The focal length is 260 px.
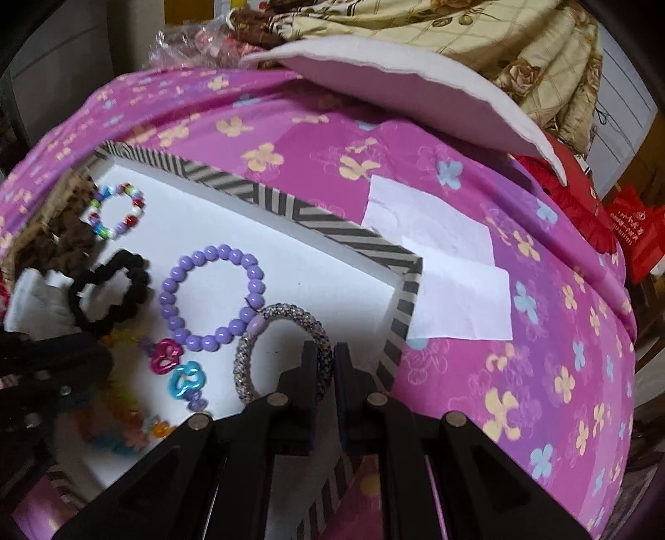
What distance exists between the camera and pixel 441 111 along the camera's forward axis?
0.231 metres

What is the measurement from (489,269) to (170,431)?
0.248 metres

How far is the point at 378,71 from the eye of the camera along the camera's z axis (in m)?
0.197

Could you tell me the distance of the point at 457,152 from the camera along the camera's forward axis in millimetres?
232

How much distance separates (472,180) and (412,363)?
22.2 centimetres

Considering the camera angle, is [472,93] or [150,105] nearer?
[472,93]

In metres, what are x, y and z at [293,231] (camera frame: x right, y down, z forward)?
(-0.018, -0.035, 0.166)

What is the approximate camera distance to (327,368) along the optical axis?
12.3 cm

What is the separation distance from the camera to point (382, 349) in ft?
0.416

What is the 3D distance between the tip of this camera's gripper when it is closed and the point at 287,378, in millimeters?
39

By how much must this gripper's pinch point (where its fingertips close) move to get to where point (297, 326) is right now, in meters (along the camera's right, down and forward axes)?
(-0.014, -0.012, 0.015)

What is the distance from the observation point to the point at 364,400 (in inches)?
3.16

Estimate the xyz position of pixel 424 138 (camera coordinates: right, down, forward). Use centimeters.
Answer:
(12.1, -16.9, 24.2)

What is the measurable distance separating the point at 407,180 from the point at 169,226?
0.219 metres

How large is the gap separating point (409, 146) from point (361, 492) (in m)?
0.314

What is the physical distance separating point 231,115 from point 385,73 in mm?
185

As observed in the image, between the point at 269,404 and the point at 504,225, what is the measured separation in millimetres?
295

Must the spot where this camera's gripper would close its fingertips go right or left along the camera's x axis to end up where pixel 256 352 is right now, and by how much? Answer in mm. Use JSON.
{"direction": "left", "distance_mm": 36}

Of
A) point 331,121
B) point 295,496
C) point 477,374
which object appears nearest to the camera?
point 295,496

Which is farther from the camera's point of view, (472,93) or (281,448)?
(472,93)

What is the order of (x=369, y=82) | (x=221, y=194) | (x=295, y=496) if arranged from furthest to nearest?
(x=369, y=82) > (x=221, y=194) > (x=295, y=496)

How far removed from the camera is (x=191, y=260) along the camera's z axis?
15.1 cm

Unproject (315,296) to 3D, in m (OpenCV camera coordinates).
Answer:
(-0.003, 0.007, 0.154)

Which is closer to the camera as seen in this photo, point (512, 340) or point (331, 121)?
point (512, 340)

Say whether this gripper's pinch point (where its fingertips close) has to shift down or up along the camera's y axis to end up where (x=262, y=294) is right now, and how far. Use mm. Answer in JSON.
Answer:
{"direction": "up", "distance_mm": 30}

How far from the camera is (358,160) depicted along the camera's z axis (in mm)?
232

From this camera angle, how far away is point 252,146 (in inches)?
8.86
